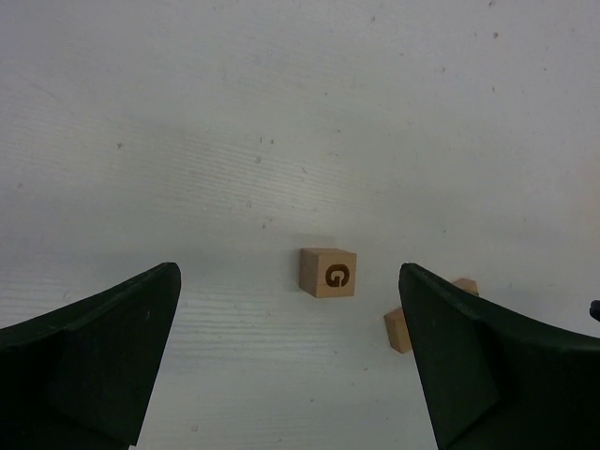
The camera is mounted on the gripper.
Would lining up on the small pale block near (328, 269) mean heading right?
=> Yes.
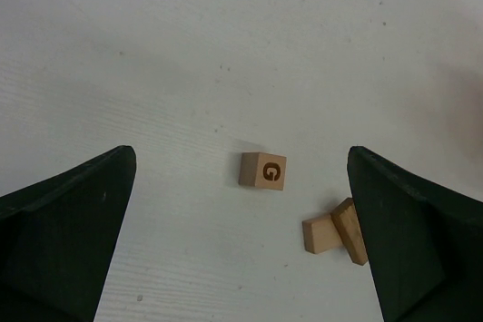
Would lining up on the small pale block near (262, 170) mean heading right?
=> Yes.
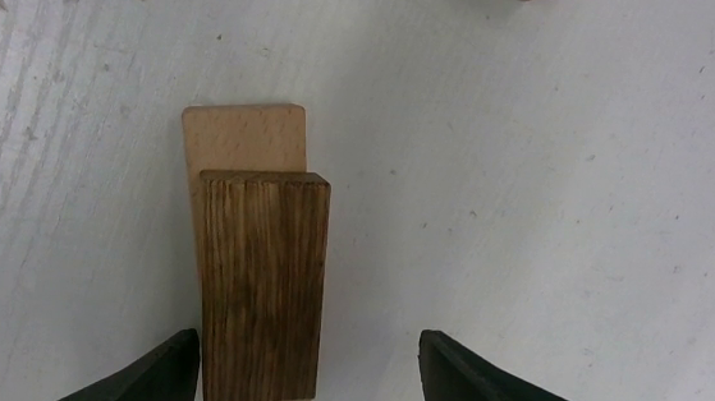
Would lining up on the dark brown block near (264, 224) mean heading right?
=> No.
